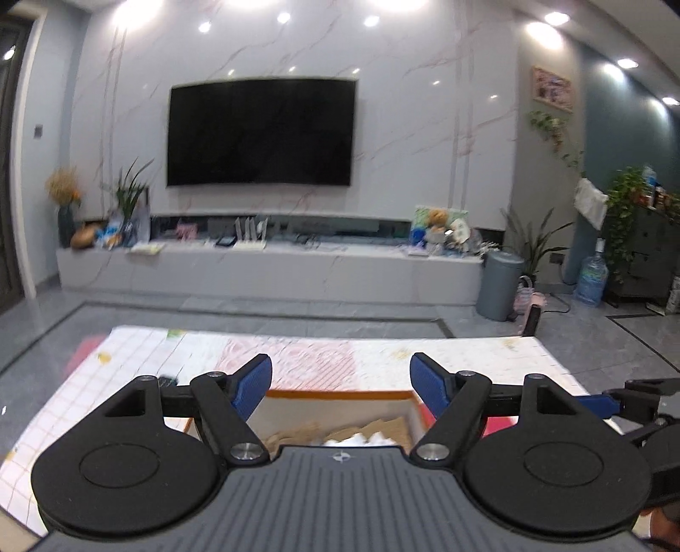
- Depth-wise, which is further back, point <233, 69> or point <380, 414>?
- Point <233, 69>
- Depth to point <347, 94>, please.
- Approximately 1.55 m
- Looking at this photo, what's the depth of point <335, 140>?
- Approximately 1.65 m
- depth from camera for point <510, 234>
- Approximately 1.97 m
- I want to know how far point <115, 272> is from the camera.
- Approximately 1.69 m
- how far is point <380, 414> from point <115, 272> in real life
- Approximately 2.02 m
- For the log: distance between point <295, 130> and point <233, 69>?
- Approximately 0.60 m
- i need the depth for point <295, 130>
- Approximately 1.61 m
